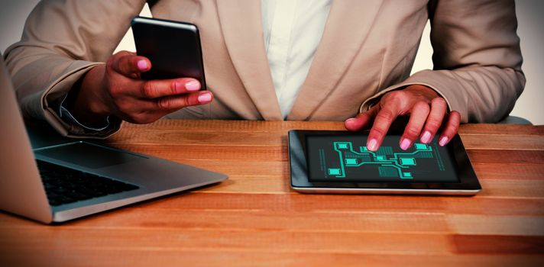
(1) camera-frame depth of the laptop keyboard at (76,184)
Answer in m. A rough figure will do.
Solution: 0.81 metres.
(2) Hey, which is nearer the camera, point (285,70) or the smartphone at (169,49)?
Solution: The smartphone at (169,49).
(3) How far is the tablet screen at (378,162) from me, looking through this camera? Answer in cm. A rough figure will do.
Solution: 89 centimetres.
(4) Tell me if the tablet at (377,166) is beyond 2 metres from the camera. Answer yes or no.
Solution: No.
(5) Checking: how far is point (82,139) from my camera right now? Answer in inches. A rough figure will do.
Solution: 38 inches.
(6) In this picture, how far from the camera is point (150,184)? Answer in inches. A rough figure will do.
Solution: 33 inches.
